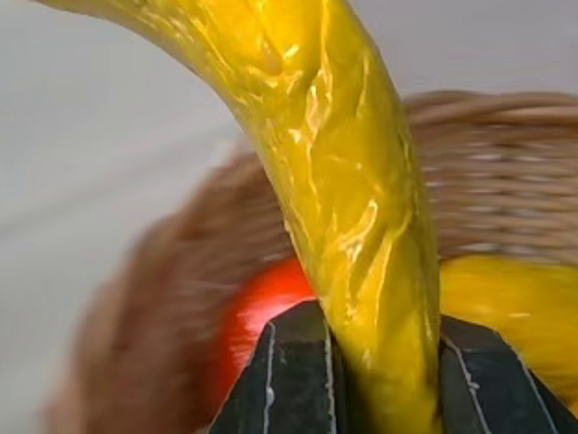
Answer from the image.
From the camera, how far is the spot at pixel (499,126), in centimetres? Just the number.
21.7

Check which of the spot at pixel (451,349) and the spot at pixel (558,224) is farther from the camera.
spot at pixel (558,224)

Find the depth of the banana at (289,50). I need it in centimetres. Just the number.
8.5

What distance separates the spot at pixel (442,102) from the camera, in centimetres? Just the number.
21.6

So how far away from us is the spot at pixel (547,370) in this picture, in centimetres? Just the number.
21.4

